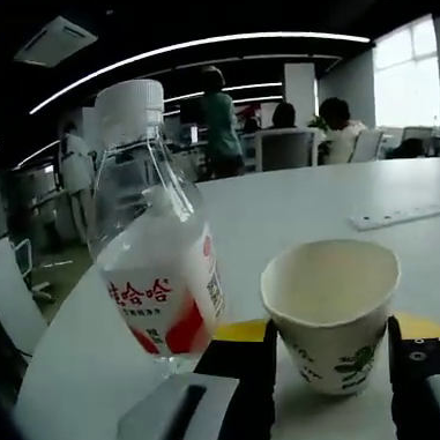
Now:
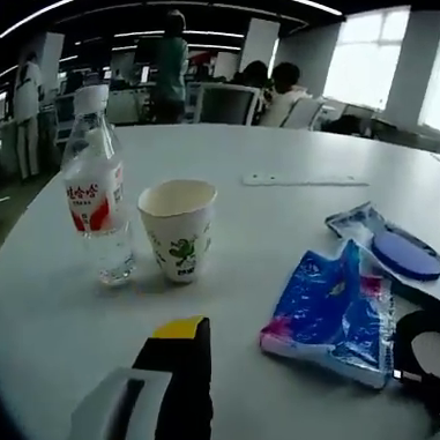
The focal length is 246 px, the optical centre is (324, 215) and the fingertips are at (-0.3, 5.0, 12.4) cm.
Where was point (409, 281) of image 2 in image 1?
out of view
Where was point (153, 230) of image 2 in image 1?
[298, 343]
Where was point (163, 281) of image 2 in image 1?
[310, 397]
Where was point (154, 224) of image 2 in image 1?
[306, 337]
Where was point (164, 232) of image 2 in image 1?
[328, 348]
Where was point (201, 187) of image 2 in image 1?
[360, 253]
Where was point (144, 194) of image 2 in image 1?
[268, 275]
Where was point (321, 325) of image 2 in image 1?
out of view
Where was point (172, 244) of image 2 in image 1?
[343, 359]
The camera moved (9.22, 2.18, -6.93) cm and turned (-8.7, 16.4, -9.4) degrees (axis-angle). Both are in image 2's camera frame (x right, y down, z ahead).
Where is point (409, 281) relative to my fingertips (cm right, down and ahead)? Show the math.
Same point in image 1: out of view, so can't triangulate
Depth ~ 26.6 cm
Right of the camera ~ 9.9 cm
Down from the camera ~ 7.6 cm
From the fingertips = (right, down, depth) - fingertips = (9.9, 7.6, 26.6) - (-0.3, 5.0, 12.4) = (10.2, 2.6, 14.2) cm
Between the fingers? no
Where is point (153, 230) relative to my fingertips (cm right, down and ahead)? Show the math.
Same point in image 1: (298, 343)
Lens distortion: significant, but it mostly cancels in the depth
Corrected for the turn = (298, 343) rotated by (8.7, -16.4, 9.4) degrees = (208, 295)
Parallax in y = 295 - 230 = 65 px
Pixels from centre = 295 - 215 = 80 px
Depth = (focal length * move down - pixels from centre * move ahead) / parallax = (246 * 2.18 - 80 * (-6.93)) / 65 = (536.28 - (-554.4)) / 65 = 1090.68 / 65 = 16.8 cm
Right of the camera ~ -14.3 cm
Down from the camera ~ 1.2 cm
From the fingertips = (right, down, depth) - fingertips = (-14.3, 1.2, 16.8) - (-0.3, 5.0, 12.4) = (-14.0, -3.8, 4.4) cm
Between the fingers? no
